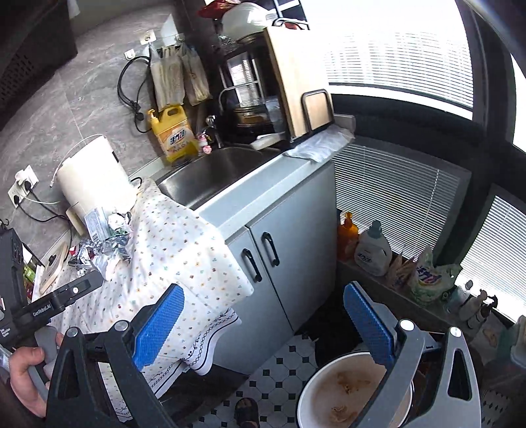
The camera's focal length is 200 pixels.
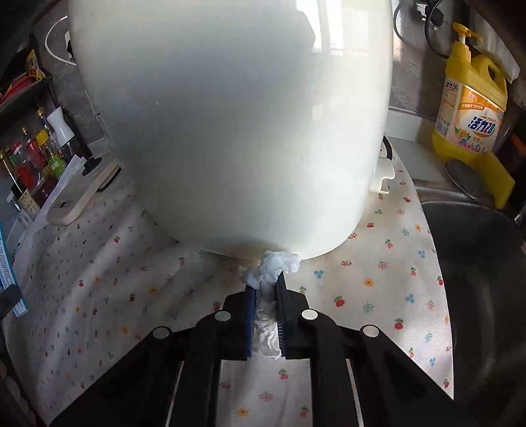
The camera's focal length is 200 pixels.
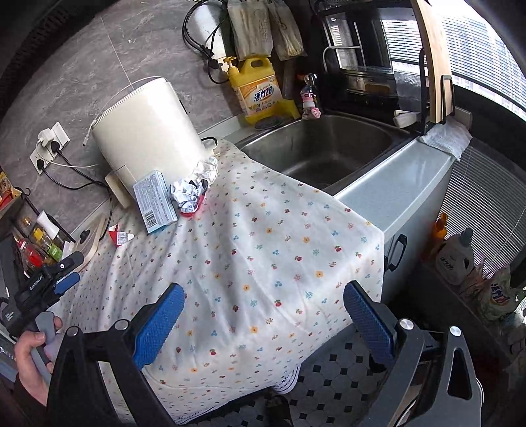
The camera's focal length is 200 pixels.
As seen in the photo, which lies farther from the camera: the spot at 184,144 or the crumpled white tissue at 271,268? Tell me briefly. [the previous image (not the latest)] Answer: The crumpled white tissue at 271,268 is further.
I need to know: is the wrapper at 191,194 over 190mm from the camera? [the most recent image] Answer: yes
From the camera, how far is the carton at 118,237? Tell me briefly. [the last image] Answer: About 365mm.
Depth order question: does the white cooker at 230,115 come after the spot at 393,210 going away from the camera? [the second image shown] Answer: no
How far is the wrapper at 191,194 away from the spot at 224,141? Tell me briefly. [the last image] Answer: About 272mm, straight-line.
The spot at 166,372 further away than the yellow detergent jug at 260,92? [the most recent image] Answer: no
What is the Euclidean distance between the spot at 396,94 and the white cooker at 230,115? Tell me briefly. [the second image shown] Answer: About 325mm, straight-line.
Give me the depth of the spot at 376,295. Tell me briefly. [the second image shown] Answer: 115mm or so.
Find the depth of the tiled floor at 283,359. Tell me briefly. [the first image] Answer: The tiled floor at 283,359 sits about 916mm away.
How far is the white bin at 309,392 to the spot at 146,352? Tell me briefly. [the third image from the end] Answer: Around 408mm, point to point.
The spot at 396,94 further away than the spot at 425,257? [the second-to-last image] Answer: yes
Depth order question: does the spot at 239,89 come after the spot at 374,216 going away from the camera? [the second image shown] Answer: no
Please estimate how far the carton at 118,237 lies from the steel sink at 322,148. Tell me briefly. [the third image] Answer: Looks like 600mm.
